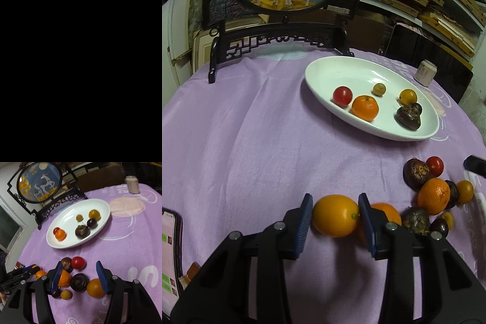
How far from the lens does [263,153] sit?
160mm

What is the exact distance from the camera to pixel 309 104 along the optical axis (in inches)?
8.53

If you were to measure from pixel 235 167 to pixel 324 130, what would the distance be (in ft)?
0.381

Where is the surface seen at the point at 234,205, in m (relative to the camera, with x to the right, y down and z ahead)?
(-0.086, 0.042, 0.124)

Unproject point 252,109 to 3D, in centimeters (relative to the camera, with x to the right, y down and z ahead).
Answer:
(-10.4, -7.4, 19.5)

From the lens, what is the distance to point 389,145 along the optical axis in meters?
0.197

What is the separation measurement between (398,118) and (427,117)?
0.255ft

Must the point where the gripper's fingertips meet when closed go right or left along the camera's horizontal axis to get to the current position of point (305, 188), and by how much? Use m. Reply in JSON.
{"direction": "left", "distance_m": 0.027}

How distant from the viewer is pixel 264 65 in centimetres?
28.2

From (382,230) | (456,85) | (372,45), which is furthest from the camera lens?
(456,85)

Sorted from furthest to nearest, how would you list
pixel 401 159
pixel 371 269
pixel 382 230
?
pixel 401 159, pixel 371 269, pixel 382 230

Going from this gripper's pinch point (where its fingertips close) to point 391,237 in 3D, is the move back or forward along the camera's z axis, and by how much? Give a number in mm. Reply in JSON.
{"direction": "back", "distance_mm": 63}

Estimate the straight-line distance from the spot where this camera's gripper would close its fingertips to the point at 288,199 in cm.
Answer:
4.3

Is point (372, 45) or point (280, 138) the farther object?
point (372, 45)

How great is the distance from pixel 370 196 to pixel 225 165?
6.32 inches

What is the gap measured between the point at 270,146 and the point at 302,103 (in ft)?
0.293

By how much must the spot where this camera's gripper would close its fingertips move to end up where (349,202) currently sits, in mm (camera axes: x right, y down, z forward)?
(10, -1, -19)

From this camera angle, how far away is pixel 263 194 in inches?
5.36

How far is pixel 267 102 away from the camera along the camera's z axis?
0.684 feet

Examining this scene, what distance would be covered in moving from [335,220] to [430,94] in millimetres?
496

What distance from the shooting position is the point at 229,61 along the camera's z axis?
11.24 inches

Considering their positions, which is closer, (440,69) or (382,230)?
(382,230)

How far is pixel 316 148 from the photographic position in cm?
17.5

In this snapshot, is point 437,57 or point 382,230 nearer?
point 382,230

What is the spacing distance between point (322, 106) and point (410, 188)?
0.168 metres

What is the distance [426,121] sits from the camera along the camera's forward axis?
228 mm

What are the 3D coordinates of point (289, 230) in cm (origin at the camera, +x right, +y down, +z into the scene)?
(-2.0, 3.9, 8.0)
